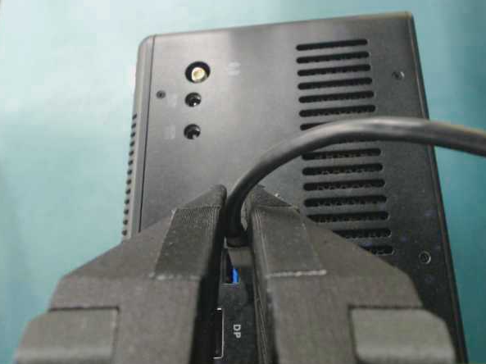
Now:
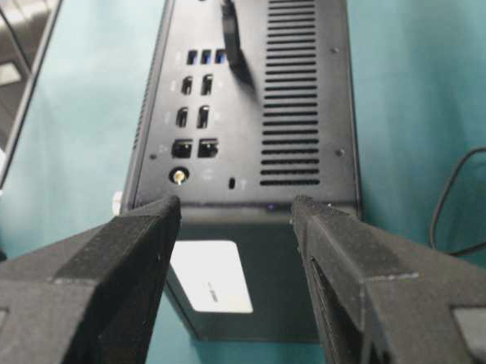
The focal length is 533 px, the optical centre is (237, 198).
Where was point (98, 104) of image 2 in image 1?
[59, 152]
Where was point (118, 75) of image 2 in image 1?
[81, 106]
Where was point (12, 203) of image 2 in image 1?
out of view
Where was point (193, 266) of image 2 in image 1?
out of view
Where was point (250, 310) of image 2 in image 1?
out of view
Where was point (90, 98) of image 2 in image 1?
[47, 143]
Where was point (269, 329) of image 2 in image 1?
out of view
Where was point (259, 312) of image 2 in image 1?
out of view
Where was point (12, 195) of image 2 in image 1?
out of view
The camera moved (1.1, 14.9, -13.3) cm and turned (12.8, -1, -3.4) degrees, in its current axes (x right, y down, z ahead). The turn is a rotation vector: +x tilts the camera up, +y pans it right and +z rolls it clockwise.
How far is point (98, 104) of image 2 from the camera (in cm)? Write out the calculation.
In image 1: (59, 152)
Lens distortion: small
With the camera's turn undone = (59, 152) rotated by (-12.8, 1, 3.4) degrees = (68, 261)
Parallax in y = 261 - 104 = 157 px
Pixels from centre = 261 - 198 = 63 px
Depth = (focal length * move down - pixels from centre * move ahead) / parallax = (533 * 14.9 - 63 * (-13.3)) / 157 = (7941.7 - (-837.9)) / 157 = 8779.6 / 157 = 55.9 cm
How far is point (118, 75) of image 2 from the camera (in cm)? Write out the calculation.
In image 1: (81, 106)
Lens distortion: small
With the camera's turn undone = (81, 106) rotated by (-12.8, 1, 3.4) degrees = (95, 217)
Parallax in y = 217 - 75 = 142 px
Pixels from centre = 217 - 198 = 19 px
Depth = (focal length * move down - pixels from centre * move ahead) / parallax = (533 * 14.9 - 19 * (-13.3)) / 142 = (7941.7 - (-252.7)) / 142 = 8194.4 / 142 = 57.7 cm
